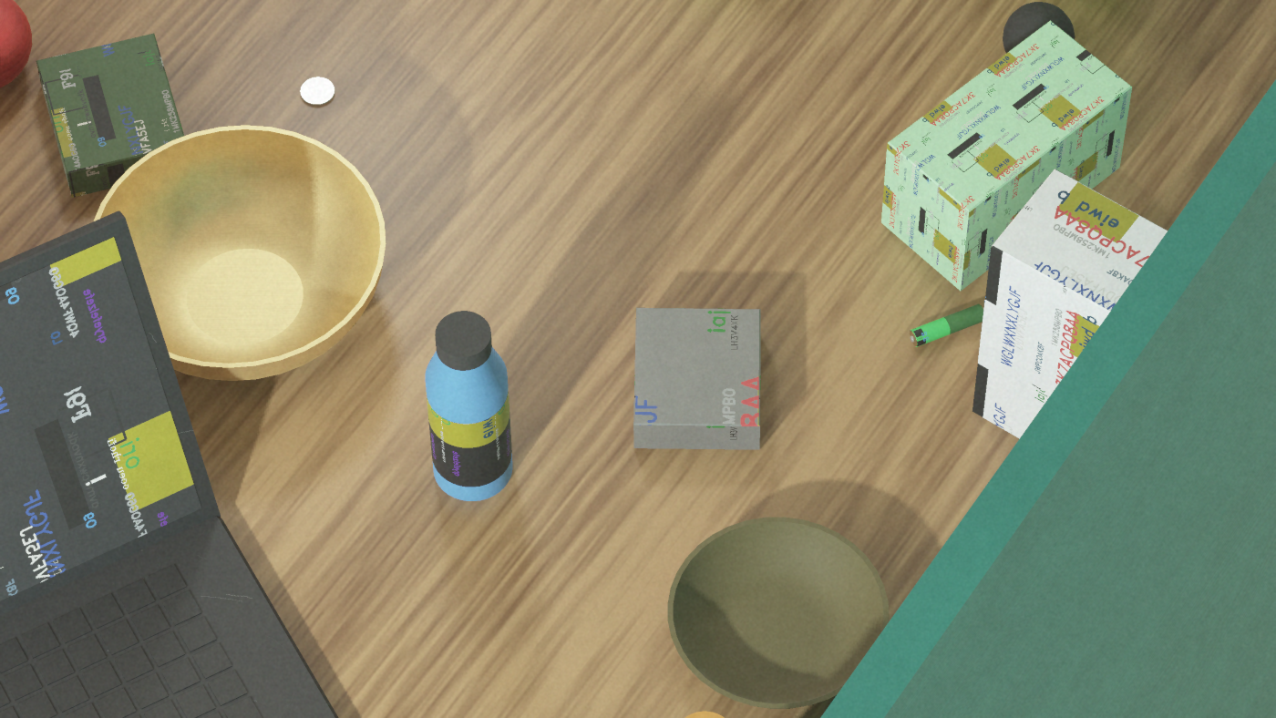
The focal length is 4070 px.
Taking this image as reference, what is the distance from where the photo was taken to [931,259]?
2.351m

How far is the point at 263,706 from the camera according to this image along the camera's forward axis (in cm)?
218.4

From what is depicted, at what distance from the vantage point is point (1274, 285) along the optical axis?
5.881ft

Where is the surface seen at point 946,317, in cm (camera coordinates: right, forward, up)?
(17.6, 232.4, 2.4)

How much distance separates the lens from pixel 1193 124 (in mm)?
2412

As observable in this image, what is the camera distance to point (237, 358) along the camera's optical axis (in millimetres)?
2316

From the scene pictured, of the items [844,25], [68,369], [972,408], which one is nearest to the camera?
[68,369]

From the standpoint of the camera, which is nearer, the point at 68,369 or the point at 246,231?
the point at 68,369

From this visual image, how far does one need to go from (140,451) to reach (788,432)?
1.199 feet

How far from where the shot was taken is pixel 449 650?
7.270 ft

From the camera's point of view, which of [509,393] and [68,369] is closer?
[68,369]

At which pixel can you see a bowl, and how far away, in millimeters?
[251, 248], 2361 millimeters

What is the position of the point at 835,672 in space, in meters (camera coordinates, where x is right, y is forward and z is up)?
(0.107, 2.196, -0.169)

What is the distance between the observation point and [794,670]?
86.74 inches

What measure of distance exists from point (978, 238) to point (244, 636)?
474 mm

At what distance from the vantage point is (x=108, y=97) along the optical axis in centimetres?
239.6

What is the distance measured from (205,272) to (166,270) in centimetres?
2.3

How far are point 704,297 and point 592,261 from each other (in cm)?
7.0
